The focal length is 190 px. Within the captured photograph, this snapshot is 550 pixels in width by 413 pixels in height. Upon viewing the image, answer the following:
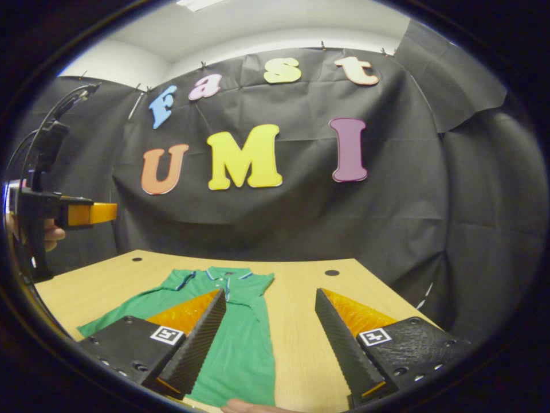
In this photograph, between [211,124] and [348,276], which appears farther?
[211,124]

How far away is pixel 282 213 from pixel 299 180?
173 mm

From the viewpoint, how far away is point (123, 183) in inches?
32.54

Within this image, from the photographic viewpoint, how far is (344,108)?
2.152 feet

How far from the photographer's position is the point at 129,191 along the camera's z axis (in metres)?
0.833

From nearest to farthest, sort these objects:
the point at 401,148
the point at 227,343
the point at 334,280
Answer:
1. the point at 227,343
2. the point at 334,280
3. the point at 401,148

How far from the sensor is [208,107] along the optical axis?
0.807 m

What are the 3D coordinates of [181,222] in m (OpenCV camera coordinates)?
(-0.465, 0.090, 0.827)

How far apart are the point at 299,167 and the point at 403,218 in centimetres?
49.3

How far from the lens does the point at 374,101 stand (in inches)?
24.01

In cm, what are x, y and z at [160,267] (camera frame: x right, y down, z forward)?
(-48.2, 28.5, 61.9)

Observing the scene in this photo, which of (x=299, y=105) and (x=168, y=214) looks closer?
(x=299, y=105)

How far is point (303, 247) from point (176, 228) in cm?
64.1

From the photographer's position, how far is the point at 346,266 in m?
0.649

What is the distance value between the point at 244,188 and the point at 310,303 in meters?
0.575

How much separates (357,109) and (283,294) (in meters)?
0.863

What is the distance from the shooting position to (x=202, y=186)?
81.8 centimetres

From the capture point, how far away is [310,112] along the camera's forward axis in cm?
69.9

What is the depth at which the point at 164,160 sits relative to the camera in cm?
85.0

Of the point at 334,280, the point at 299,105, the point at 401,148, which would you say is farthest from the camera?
the point at 299,105

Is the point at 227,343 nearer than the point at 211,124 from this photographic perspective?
Yes

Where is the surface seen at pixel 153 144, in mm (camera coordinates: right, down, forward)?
(-731, -431, 867)

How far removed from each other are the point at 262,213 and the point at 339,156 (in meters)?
0.415
